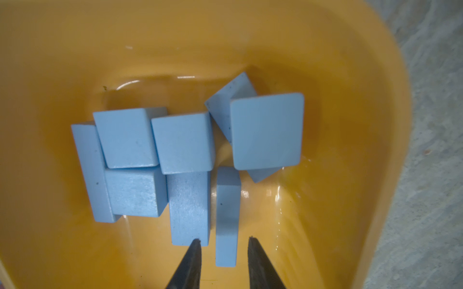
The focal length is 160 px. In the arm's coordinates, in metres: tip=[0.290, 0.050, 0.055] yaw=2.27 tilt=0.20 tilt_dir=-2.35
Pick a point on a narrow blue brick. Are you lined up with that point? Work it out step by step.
Narrow blue brick: at (225, 218)
Going straight down, the gripper lands at: (226, 229)
Error right in the image ≈ -0.001 m
Error up in the image ≈ 0.008 m
Image right, in the arm's axes = (cos(yaw), sin(yaw)) = (cos(2.27), sin(2.27)) = (-0.644, 0.765)
Image up, in the arm's axes = (-sin(yaw), cos(yaw)) = (-0.765, -0.644)
Move = error right * image right + error up * image up = -0.001 * (-0.644, 0.765) + 0.008 * (-0.765, -0.644) = (-0.005, -0.006) m
Target = tip + move = (0.290, 0.050) + (-0.005, -0.006) = (0.285, 0.044) m
Distance to move = sqrt((-0.005)^2 + (-0.006)^2) = 0.008 m
Lined up (within 0.02 m)? 0.008 < 0.02, so yes
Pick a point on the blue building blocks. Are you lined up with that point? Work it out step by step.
Blue building blocks: at (184, 142)
Going straight down, the gripper lands at: (226, 229)
Error right in the image ≈ -0.024 m
Error up in the image ≈ 0.055 m
Image right, in the arm's axes = (cos(yaw), sin(yaw)) = (cos(2.27), sin(2.27)) = (-0.644, 0.765)
Image up, in the arm's axes = (-sin(yaw), cos(yaw)) = (-0.765, -0.644)
Move = error right * image right + error up * image up = -0.024 * (-0.644, 0.765) + 0.055 * (-0.765, -0.644) = (-0.027, -0.054) m
Target = tip + move = (0.290, 0.050) + (-0.027, -0.054) = (0.263, -0.004) m
Distance to move = sqrt((-0.027)^2 + (-0.054)^2) = 0.060 m
Lined up (within 0.02 m)? 0.060 >= 0.02, so no
